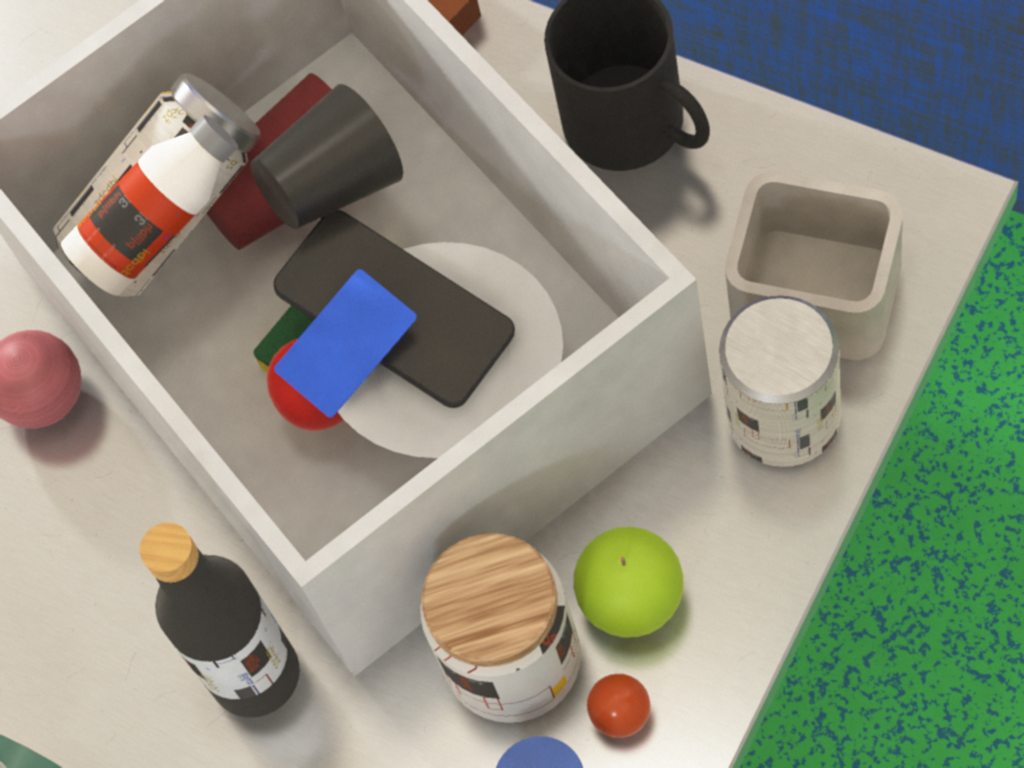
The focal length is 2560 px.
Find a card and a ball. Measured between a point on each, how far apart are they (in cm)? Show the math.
Card: pixel (345, 343), depth ≈ 163.4 cm
Ball: pixel (37, 379), depth ≈ 169.4 cm
Offset across the image ≈ 20.9 cm
Depth offset = 169.4 - 163.4 = 6.0 cm
Straight-line distance = √(offset across the image² + depth offset²) = √(20.9² + 6.0²) = 21.7 cm
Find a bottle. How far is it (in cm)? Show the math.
Location: (219, 624)
Edges: (173, 645), (256, 590)
Size in the image = √((256 - 173)² + (645 - 590)²) = 100 px
Real size ≈ 5.9 cm
Distance from the camera = focal length · real size / size in the image = 2560 · 5.9 / 100 = 151.0 cm
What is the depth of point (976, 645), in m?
2.280
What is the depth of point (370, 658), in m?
1.640
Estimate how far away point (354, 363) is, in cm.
162.9
